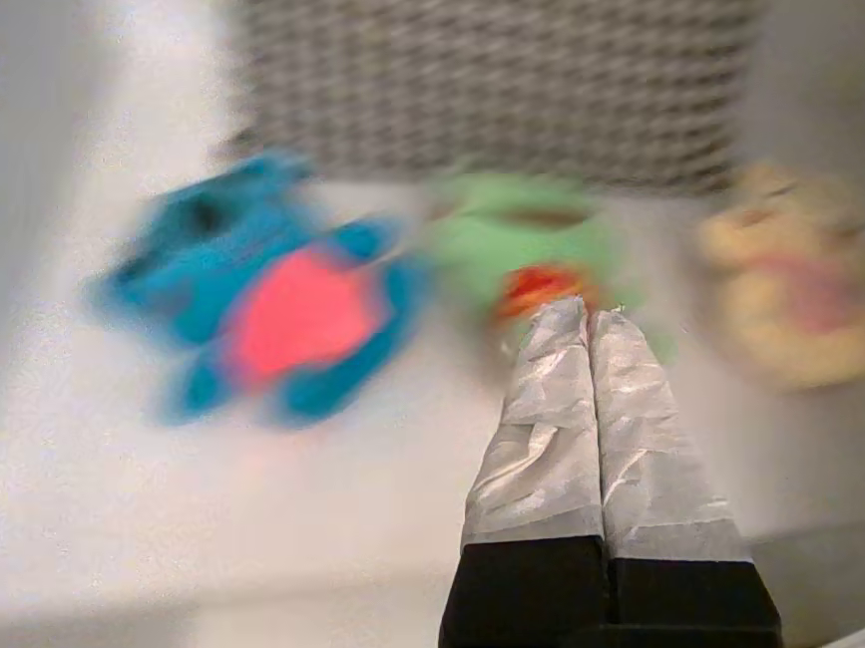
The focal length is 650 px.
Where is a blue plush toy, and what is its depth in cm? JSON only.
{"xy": [263, 284], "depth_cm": 35.8}
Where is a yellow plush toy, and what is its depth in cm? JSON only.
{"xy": [800, 319], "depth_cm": 42.1}
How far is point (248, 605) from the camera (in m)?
0.311
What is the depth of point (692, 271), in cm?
51.0
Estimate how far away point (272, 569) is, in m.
0.323
